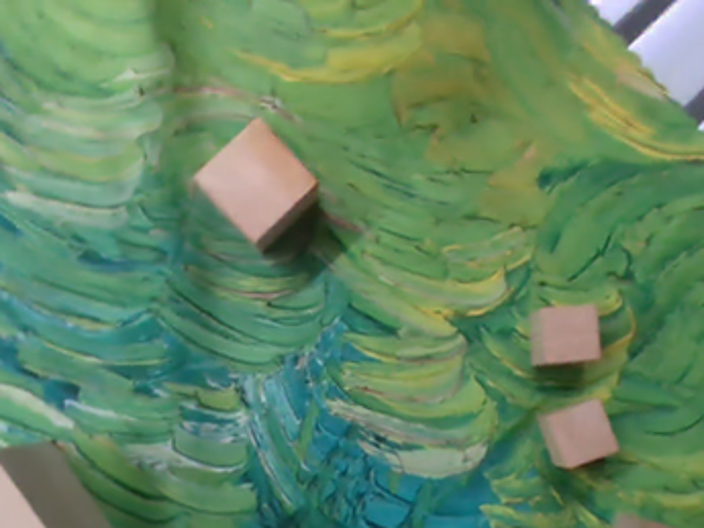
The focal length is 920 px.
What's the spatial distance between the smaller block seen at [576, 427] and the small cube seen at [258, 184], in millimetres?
138mm
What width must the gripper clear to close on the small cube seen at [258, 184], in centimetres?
3.2cm
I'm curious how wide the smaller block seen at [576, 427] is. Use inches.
0.9in
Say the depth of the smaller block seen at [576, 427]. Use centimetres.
32.0cm
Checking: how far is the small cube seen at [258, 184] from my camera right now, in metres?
0.310m
